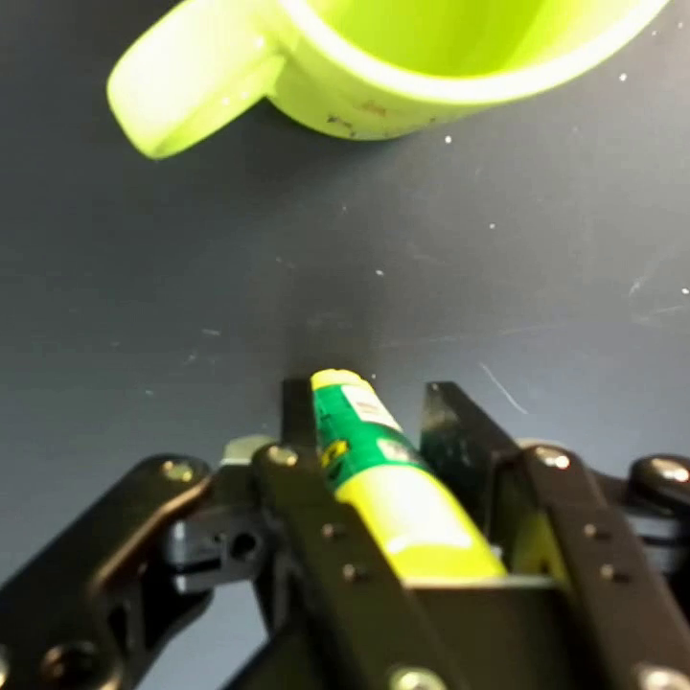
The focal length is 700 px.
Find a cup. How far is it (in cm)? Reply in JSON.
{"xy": [375, 68], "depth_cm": 12.4}
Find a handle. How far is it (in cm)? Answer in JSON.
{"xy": [200, 65], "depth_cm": 14.2}
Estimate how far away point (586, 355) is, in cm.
23.9
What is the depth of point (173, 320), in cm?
23.3
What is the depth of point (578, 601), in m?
0.085
